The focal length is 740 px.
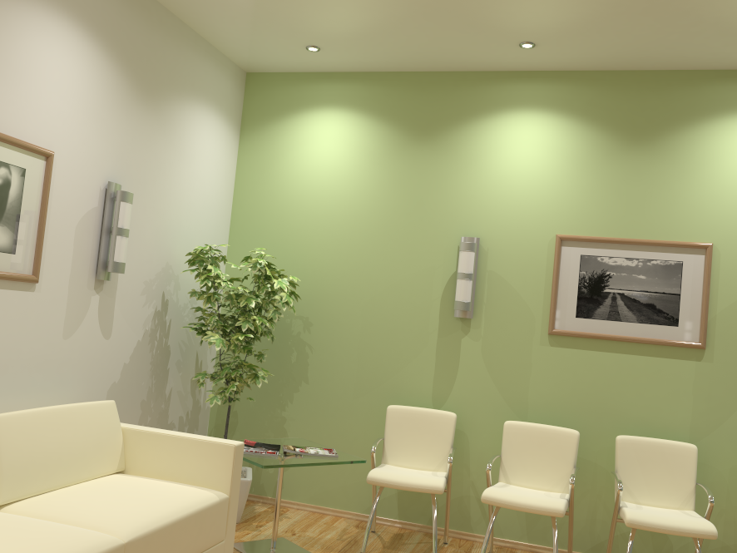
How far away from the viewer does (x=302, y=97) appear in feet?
19.0

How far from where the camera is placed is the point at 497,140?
5.34 meters

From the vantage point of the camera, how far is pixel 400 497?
17.4 feet

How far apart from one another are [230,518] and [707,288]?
3.32 m

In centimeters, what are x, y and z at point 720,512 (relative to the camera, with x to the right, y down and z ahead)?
(225, 151, 475)

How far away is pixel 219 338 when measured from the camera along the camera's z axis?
4.91 metres

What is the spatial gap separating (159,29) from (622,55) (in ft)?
9.91

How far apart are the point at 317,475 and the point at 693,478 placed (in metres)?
2.57

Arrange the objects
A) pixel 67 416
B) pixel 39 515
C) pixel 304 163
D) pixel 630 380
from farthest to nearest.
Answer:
1. pixel 304 163
2. pixel 630 380
3. pixel 67 416
4. pixel 39 515

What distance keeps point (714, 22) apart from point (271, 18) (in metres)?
2.69

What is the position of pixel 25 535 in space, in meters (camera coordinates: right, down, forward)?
(-1.30, 0.98, 2.76)

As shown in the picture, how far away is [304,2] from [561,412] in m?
3.17

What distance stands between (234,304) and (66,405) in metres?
1.55

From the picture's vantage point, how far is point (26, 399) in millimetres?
3820

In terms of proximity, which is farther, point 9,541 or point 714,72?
point 714,72

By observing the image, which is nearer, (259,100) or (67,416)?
(67,416)

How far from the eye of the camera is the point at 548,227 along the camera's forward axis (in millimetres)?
5190

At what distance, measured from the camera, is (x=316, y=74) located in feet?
18.9

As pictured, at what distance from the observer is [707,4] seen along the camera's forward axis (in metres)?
4.06

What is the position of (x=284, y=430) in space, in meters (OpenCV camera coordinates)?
(-0.64, 1.17, 5.60)

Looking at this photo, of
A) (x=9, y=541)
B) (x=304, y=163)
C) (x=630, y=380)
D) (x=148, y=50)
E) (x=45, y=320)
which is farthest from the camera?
(x=304, y=163)

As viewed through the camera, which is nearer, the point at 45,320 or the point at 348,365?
the point at 45,320

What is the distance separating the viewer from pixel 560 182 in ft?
17.0
